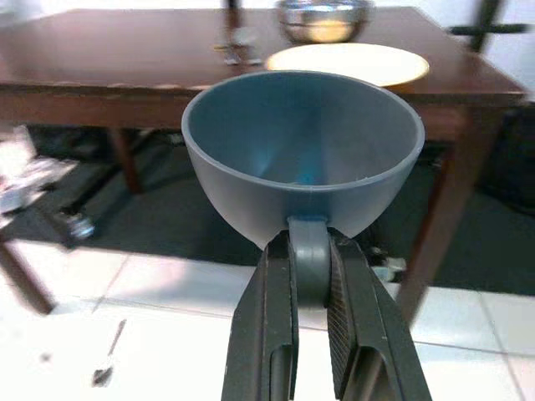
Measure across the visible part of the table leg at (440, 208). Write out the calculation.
Actual span: about 5.0 cm
Endpoints: (429, 204), (461, 217)
Span in the image = sqrt((461 - 429)^2 + (217 - 204)^2) = 35 px
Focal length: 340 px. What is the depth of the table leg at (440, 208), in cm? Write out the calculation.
Distance from the camera = focal length * actual span / span in the image = 340 * 5.0 / 35 = 48.6 cm
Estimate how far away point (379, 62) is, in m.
0.48
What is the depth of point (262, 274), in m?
0.08
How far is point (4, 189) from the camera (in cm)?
133.1
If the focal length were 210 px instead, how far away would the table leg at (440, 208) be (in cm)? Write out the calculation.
Distance from the camera = focal length * actual span / span in the image = 210 * 5.0 / 35 = 30.0 cm
